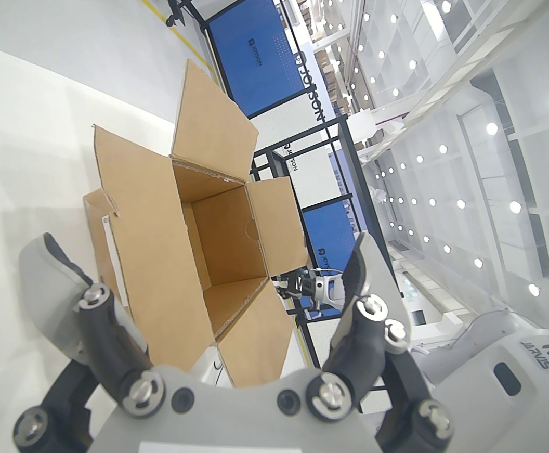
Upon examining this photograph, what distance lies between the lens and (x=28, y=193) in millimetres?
252

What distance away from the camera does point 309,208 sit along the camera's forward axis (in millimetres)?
3141

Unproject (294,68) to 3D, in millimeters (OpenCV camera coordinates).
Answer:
(246, -1891, 2996)

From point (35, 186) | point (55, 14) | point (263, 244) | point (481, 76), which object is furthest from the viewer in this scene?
point (481, 76)

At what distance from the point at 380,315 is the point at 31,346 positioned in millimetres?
332

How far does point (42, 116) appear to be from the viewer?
0.289 meters

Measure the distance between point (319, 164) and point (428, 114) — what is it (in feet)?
12.316

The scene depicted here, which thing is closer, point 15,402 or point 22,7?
point 15,402

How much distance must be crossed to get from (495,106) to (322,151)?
333.9 cm

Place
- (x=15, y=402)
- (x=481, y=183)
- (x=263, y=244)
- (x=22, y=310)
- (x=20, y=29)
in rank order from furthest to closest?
1. (x=481, y=183)
2. (x=20, y=29)
3. (x=263, y=244)
4. (x=22, y=310)
5. (x=15, y=402)

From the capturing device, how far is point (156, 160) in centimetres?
25.2

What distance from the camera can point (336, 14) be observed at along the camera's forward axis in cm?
532.7

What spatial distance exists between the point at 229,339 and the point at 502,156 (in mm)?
5638

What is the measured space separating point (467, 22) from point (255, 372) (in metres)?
5.599

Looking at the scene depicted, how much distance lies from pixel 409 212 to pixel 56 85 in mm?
7359

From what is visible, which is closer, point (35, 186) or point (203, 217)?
point (35, 186)

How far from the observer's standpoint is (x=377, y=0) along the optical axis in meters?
4.756

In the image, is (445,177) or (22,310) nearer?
(22,310)

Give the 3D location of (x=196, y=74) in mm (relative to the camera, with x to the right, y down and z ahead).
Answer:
(-99, -196, 305)

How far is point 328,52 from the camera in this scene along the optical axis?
585.1cm

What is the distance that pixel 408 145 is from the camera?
20.636 feet

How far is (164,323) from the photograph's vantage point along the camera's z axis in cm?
19.8

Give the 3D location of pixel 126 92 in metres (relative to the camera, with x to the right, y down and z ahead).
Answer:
(-0.912, -0.838, 1.397)
